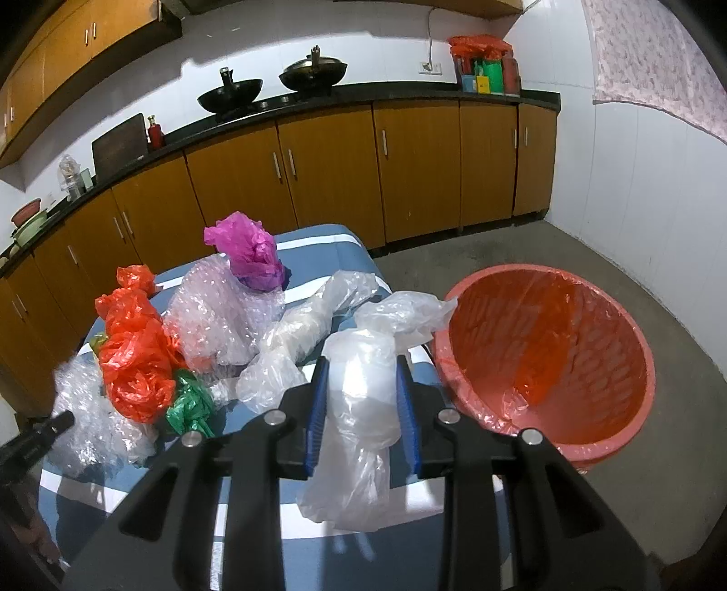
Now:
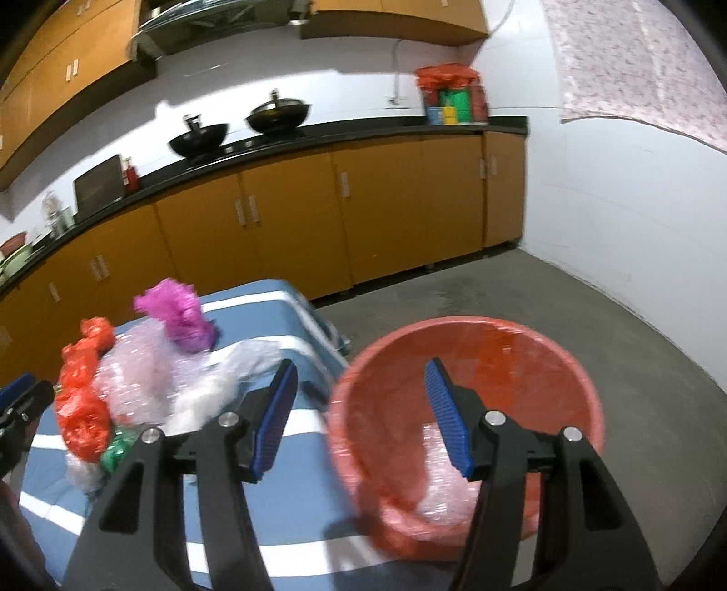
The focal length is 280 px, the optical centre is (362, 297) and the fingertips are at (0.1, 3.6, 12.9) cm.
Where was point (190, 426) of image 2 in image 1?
[287, 363]
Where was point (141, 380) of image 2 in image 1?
[223, 315]
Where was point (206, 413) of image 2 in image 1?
[301, 350]
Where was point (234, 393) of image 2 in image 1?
[329, 327]
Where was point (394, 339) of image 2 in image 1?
[478, 279]
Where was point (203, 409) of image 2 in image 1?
[299, 345]
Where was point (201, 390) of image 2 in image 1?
[297, 323]
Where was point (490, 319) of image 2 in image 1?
[555, 270]
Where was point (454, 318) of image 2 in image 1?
[526, 265]
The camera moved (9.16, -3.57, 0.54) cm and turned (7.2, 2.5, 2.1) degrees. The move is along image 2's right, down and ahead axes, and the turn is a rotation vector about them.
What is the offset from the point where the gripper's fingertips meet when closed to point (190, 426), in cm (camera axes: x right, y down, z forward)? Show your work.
Match in image 1: (287, 363)
Lens distortion: too large to triangulate
Depth by eye ~ 20.3 cm
Right of the camera ~ -15.9 cm
Down from the camera ~ 12.0 cm
From the fingertips = (right, down, depth) - fingertips = (-15.9, 12.0, 20.3) - (0.1, 3.6, 12.9) = (-16.0, 8.4, 7.4) cm
Would the fingertips close on that exact spot? no
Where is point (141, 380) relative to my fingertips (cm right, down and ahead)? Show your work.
Match in image 1: (223, 315)
Lens distortion: too large to triangulate
Depth by eye ~ 19.8 cm
Right of the camera ~ -21.2 cm
Down from the camera ~ 8.0 cm
From the fingertips = (right, down, depth) - fingertips = (-21.2, 8.0, 19.8) - (0.1, 3.6, 12.9) = (-21.3, 4.4, 6.9) cm
Would the fingertips close on that exact spot? no
